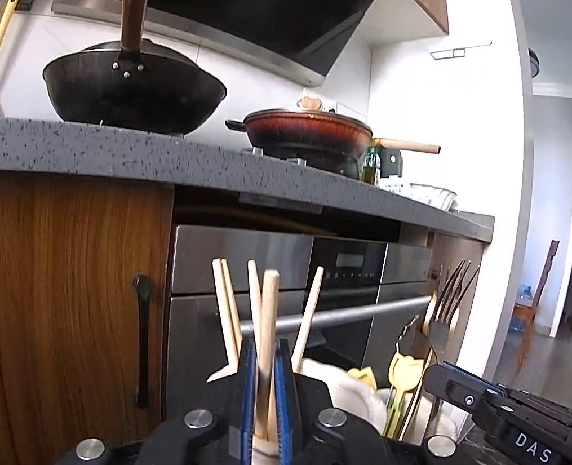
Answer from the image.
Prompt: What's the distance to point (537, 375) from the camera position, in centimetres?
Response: Approximately 174.1 centimetres

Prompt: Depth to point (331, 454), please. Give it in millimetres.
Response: Approximately 70 millimetres

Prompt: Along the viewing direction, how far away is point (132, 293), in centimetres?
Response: Approximately 32.0 centimetres

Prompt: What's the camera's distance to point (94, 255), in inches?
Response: Approximately 11.4 inches

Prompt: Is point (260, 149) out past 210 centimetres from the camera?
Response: No

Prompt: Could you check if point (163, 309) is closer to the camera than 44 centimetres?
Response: Yes

